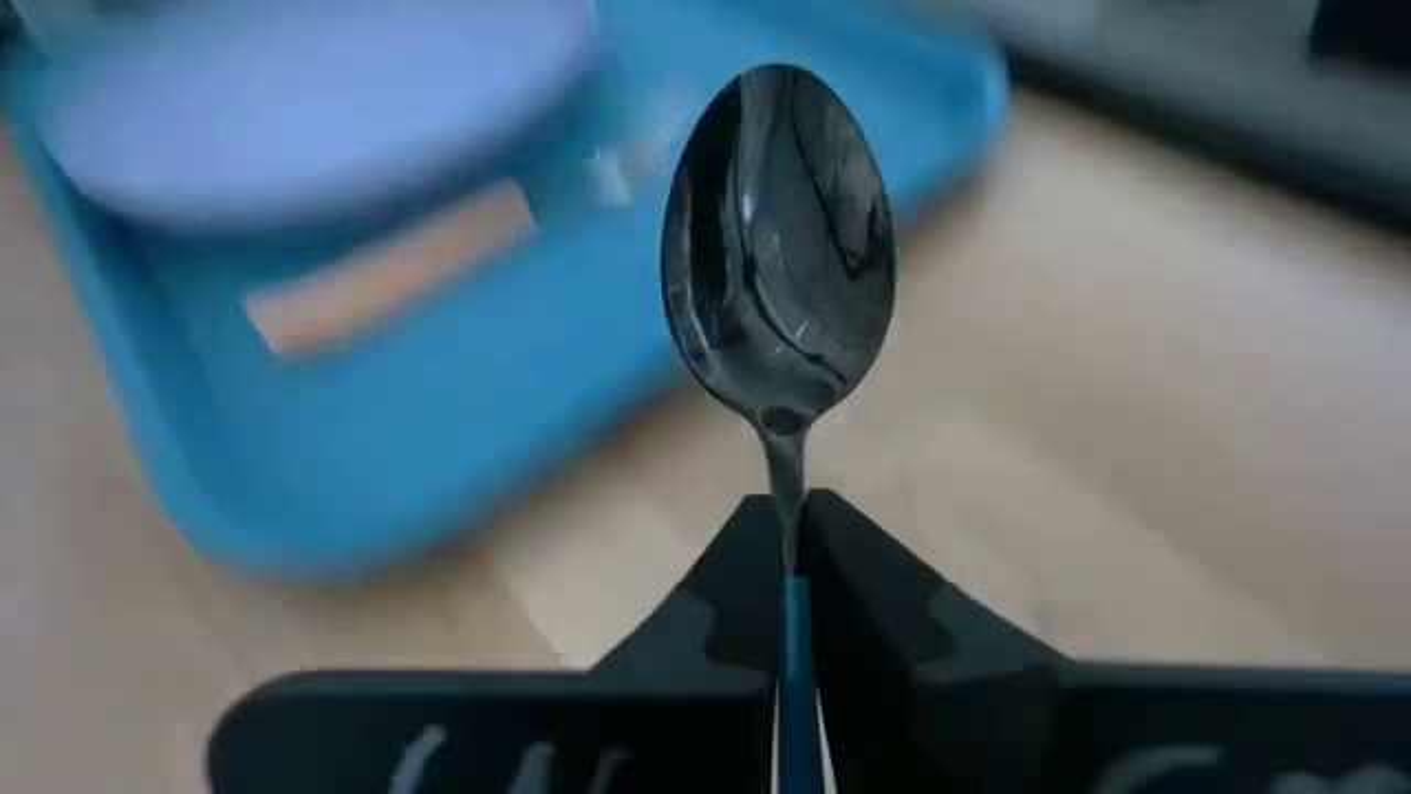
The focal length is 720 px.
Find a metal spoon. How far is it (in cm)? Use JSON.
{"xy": [777, 252], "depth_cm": 10.7}
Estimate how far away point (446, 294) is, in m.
0.260
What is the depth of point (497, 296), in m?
0.257
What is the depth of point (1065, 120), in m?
0.292
